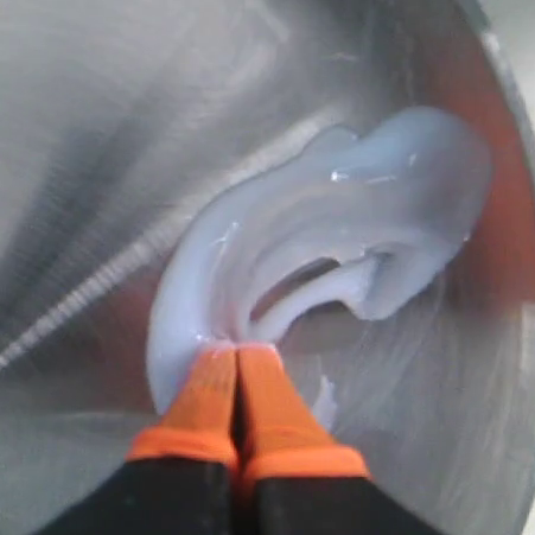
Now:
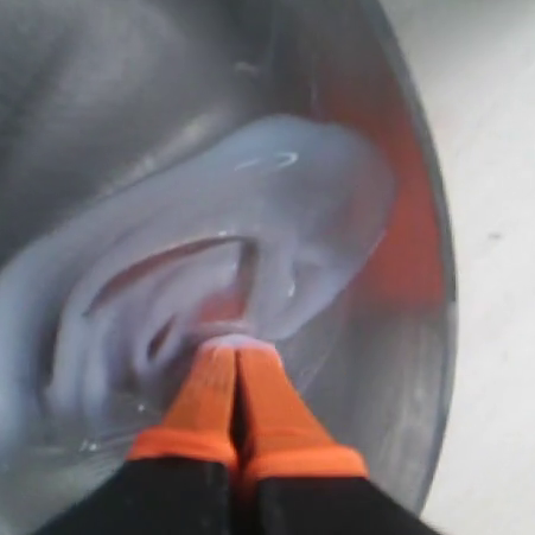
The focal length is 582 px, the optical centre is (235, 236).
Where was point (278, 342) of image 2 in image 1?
[374, 323]
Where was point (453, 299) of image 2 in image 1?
out of view
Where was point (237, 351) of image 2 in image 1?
moved
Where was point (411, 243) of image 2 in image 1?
[509, 229]
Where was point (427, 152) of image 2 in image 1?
[524, 140]
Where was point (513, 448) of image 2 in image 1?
out of view
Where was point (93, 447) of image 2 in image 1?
hidden
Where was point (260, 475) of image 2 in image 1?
on the gripper
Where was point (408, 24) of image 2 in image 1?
[503, 18]
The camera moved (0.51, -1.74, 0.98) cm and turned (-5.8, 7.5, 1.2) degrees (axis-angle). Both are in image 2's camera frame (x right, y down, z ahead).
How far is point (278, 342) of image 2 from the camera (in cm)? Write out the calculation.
In image 1: (374, 323)
Lens distortion: small
Corrected for the turn = (374, 323) rotated by (5.8, -7.5, -1.2) degrees = (296, 260)
Shift in y = 260 - 342 = -82 px
Pixels from centre = 260 - 236 = 24 px
Depth = (focal length * move down - pixels from centre * move ahead) / shift = (582 * (-1.74) - 24 * 0.98) / (-82) = (-1012.68 - 23.52) / (-82) = -1036.2 / (-82) = 12.6 cm
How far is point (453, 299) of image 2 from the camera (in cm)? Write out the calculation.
In image 1: out of view, so can't triangulate
Depth by eye: about 13.4 cm
